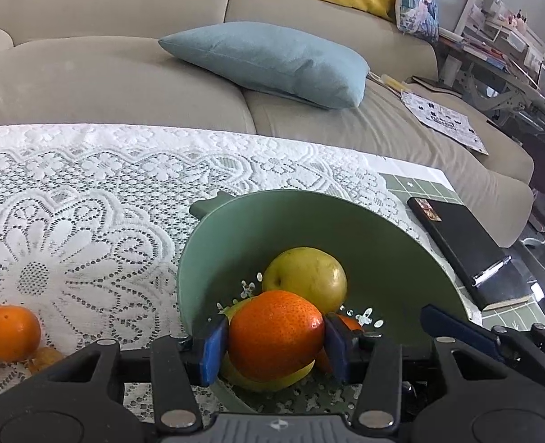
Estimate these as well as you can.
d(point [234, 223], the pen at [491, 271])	355 millimetres
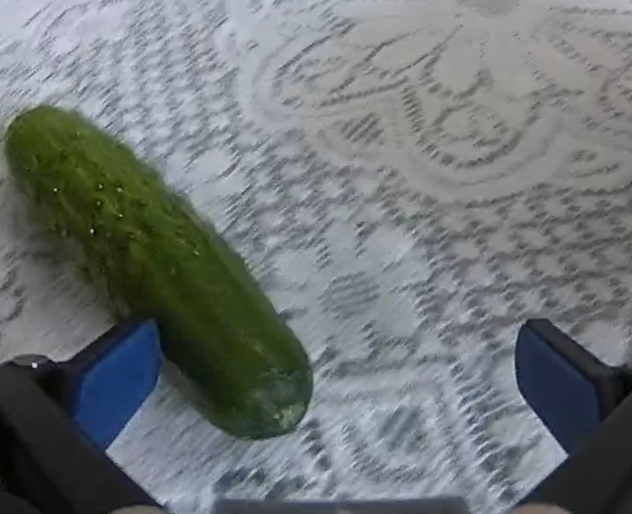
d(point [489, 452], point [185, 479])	78 millimetres
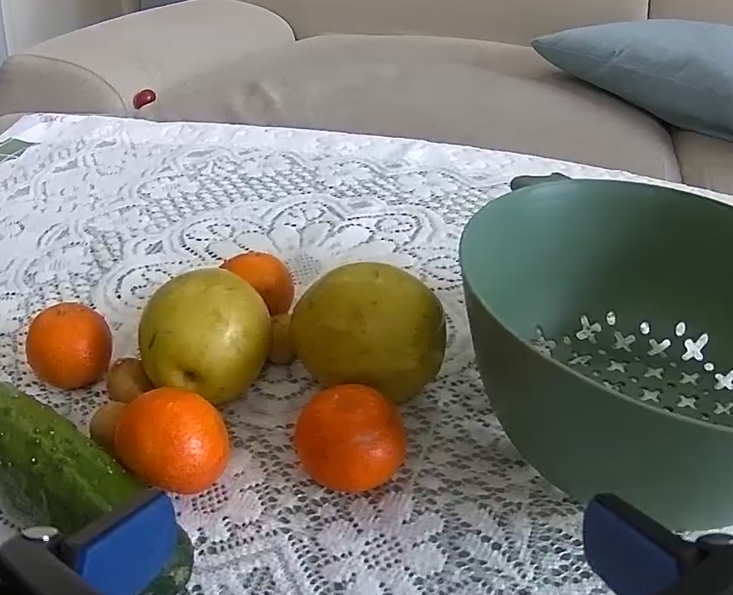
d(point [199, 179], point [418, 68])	428 millimetres
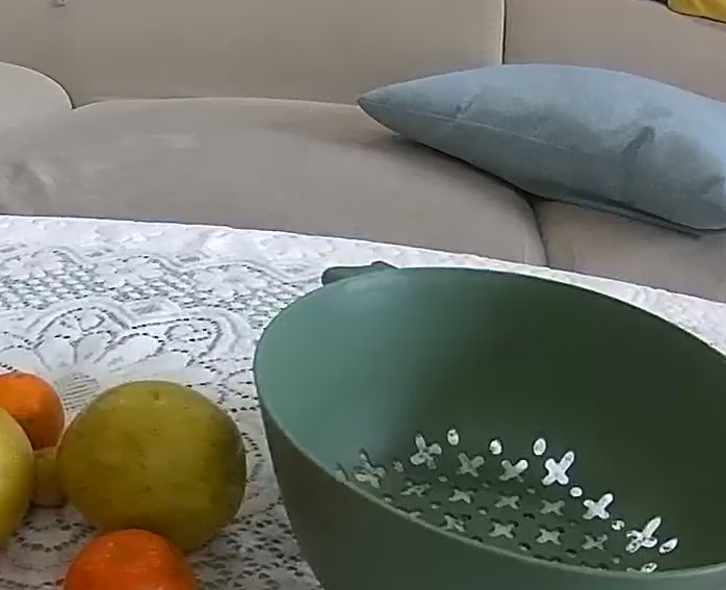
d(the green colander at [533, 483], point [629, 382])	63 millimetres
